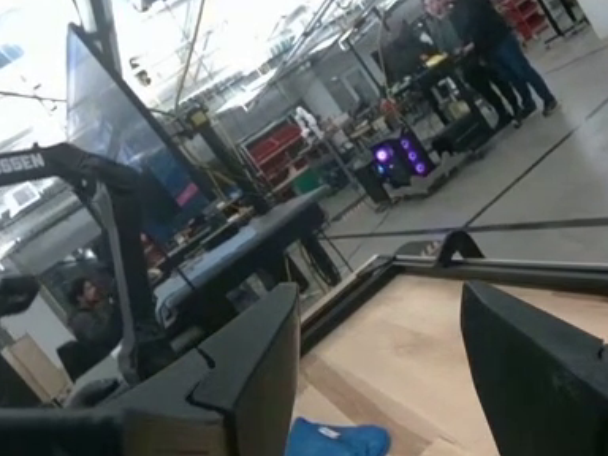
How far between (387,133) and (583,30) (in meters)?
2.600

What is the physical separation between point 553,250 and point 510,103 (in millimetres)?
2603

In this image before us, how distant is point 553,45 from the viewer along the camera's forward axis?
5519mm

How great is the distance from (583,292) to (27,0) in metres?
3.951

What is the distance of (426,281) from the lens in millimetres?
733

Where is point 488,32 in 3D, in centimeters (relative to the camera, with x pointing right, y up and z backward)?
(158.6, 168.0, -426.1)

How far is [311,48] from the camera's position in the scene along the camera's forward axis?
505.5cm

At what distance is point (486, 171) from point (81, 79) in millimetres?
3656

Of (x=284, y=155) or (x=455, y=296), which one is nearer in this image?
(x=455, y=296)

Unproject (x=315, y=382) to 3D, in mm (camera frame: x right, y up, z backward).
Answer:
(17, -200, -674)

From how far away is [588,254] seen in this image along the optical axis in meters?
2.209

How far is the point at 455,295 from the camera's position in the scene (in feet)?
2.089

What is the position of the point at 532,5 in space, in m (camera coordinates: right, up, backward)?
(2.491, 2.421, -5.351)

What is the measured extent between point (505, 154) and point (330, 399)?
415.0cm

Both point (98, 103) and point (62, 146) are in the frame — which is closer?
point (62, 146)

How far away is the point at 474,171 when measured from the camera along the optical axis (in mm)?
4407

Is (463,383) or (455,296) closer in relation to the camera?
(463,383)

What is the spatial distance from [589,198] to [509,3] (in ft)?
11.661

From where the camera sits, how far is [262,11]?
489.4 cm

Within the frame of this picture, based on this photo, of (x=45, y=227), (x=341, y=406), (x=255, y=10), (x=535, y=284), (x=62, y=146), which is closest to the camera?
(x=535, y=284)

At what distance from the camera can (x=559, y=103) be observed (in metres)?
4.558

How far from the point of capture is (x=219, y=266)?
1.144 m

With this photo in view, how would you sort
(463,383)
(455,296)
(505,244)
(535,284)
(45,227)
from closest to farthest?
(463,383) < (535,284) < (455,296) < (505,244) < (45,227)
